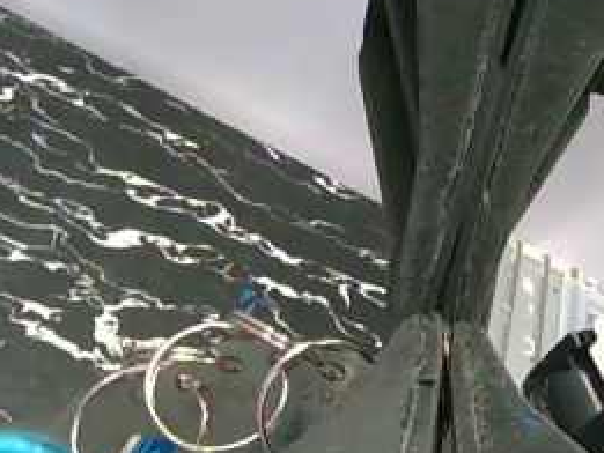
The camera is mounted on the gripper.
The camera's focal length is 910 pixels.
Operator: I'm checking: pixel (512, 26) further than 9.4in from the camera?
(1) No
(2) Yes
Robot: 1
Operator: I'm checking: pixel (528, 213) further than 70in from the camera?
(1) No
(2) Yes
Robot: 1
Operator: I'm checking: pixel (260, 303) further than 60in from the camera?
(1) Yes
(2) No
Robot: 2
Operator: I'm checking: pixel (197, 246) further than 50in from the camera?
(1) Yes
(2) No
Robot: 2
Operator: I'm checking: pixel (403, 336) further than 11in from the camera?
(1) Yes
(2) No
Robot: 2
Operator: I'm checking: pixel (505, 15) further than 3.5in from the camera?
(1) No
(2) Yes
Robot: 2
